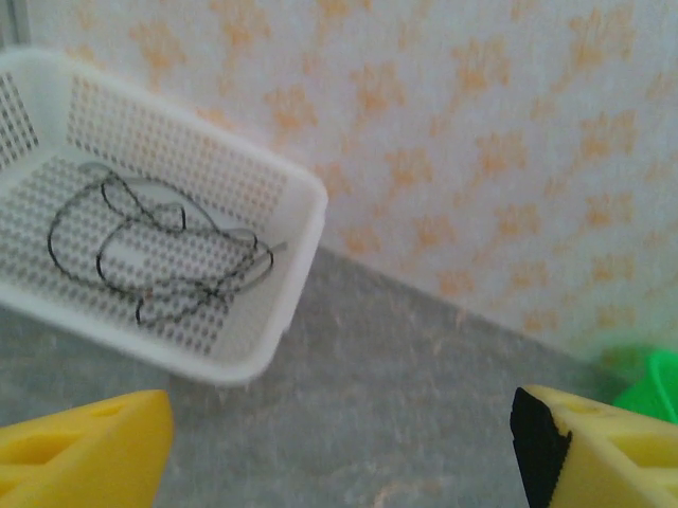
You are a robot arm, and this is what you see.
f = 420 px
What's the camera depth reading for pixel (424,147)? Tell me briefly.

43.9 cm.

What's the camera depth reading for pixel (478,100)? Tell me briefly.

39.5 cm.

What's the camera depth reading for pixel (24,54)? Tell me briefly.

40.9 cm.

